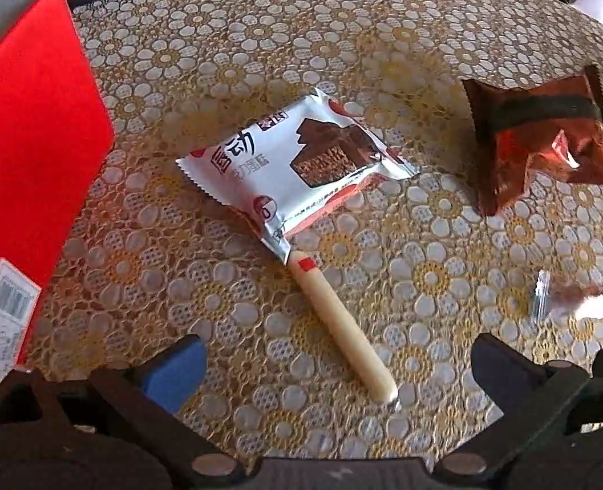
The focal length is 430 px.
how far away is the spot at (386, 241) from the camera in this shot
21.5 centimeters.
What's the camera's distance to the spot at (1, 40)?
11.4 centimeters.
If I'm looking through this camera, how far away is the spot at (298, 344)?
19.1 centimeters.
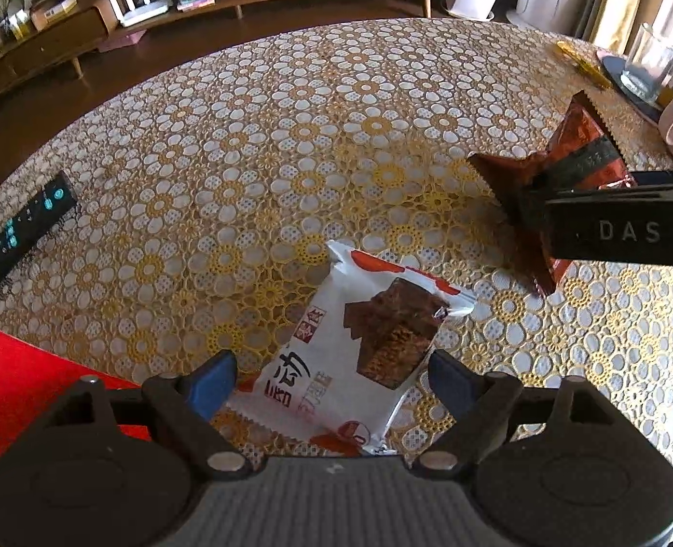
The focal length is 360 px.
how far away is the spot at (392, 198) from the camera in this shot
20.4 centimeters.
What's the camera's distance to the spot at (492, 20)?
119.2 centimeters.
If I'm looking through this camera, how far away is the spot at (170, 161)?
22.7 centimeters.
